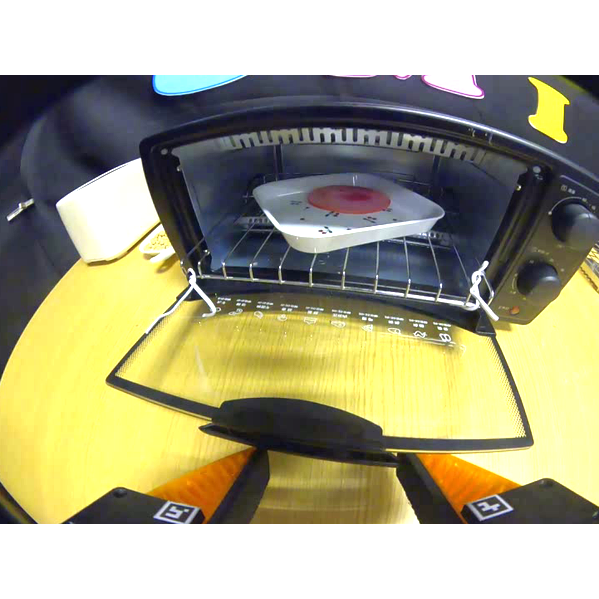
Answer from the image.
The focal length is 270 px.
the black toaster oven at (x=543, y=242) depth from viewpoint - 5.1 inches
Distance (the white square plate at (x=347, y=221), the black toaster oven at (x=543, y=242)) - 5.8 inches
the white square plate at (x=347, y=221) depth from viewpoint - 7.7 inches
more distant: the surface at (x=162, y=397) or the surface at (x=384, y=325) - the surface at (x=384, y=325)
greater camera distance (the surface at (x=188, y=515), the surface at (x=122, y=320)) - the surface at (x=122, y=320)
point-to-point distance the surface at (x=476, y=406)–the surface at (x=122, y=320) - 14.4 inches
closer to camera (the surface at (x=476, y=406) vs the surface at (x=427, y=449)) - the surface at (x=427, y=449)
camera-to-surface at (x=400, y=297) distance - 7.6 inches
